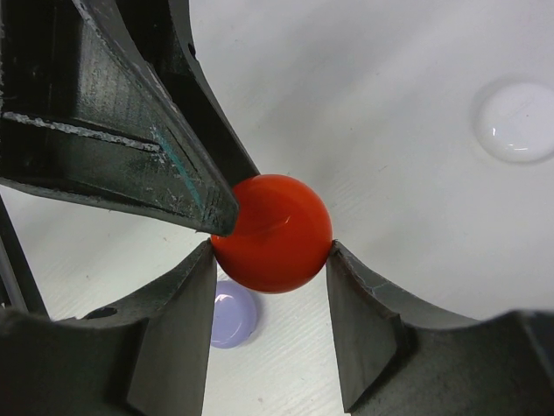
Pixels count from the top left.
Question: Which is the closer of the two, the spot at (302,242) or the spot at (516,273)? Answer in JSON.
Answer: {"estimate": "spot at (302,242)"}

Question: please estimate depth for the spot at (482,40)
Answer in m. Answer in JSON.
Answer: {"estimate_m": 0.237}

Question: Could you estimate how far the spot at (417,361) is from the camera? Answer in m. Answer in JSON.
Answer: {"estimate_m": 0.054}

